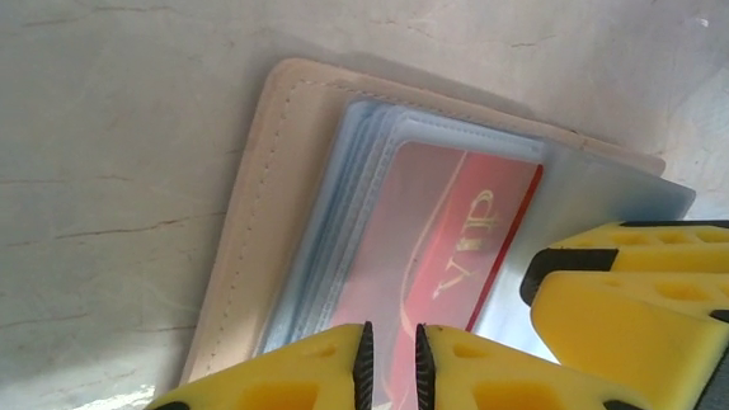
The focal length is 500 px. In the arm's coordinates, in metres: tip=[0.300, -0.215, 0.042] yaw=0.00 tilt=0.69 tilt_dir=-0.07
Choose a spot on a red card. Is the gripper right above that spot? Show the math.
Red card: at (437, 238)
Going straight down, the gripper lands at: (342, 298)
Offset right in the image ≈ 0.027 m
Offset up in the image ≈ 0.003 m
Image right, in the arm's axes = (cos(yaw), sin(yaw)) = (cos(0.00), sin(0.00)) = (1.000, 0.000)
Image up, in the arm's axes = (-sin(yaw), cos(yaw)) = (0.000, 1.000)
Move = offset right * image right + offset up * image up = 0.027 * (1.000, 0.000) + 0.003 * (0.000, 1.000) = (0.027, 0.003) m
Target = tip + move = (0.300, -0.215) + (0.027, 0.003) = (0.327, -0.212) m
Distance to move = sqrt(0.027^2 + 0.003^2) = 0.027 m
Lined up (within 0.02 m)? 0.027 >= 0.02, so no
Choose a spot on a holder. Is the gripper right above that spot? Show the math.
Holder: at (262, 199)
Going straight down, the gripper lands at: (342, 298)
Offset right in the image ≈ -0.012 m
Offset up in the image ≈ 0.027 m
Image right, in the arm's axes = (cos(yaw), sin(yaw)) = (cos(0.00), sin(0.00)) = (1.000, 0.000)
Image up, in the arm's axes = (-sin(yaw), cos(yaw)) = (0.000, 1.000)
Move = offset right * image right + offset up * image up = -0.012 * (1.000, 0.000) + 0.027 * (0.000, 1.000) = (-0.012, 0.027) m
Target = tip + move = (0.300, -0.215) + (-0.012, 0.027) = (0.288, -0.188) m
Distance to move = sqrt((-0.012)^2 + 0.027^2) = 0.030 m
Lined up (within 0.02 m)? 0.030 >= 0.02, so no
